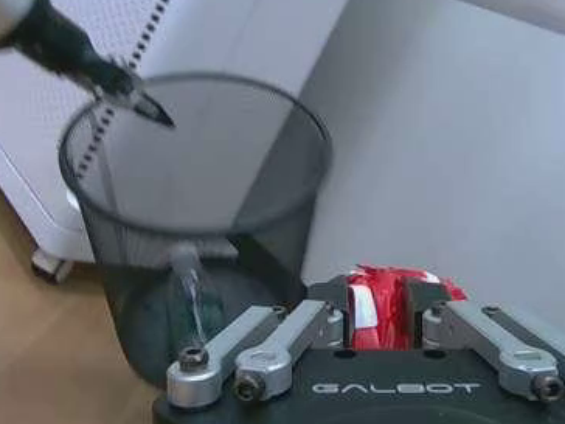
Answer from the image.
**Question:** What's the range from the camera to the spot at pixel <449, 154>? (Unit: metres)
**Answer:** 1.041

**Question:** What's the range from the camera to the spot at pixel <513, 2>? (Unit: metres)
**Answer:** 0.996

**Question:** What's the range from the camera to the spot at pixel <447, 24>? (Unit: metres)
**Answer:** 1.080

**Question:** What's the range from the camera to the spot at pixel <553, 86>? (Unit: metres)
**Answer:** 0.928

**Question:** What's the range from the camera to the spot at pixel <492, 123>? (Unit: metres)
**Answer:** 0.992

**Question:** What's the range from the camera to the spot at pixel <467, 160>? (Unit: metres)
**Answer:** 1.014

